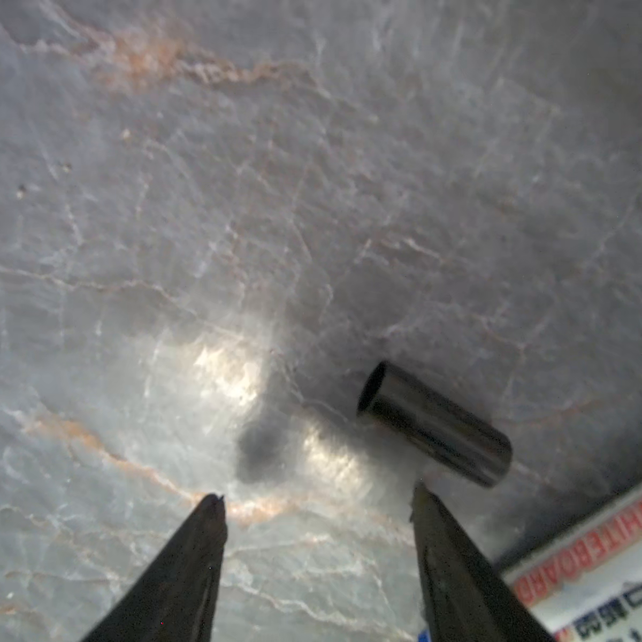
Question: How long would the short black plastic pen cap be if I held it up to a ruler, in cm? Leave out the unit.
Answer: 3.9

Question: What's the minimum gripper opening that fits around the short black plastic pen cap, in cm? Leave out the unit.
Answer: 1.3

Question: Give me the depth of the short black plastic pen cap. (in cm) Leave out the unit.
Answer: 8.4

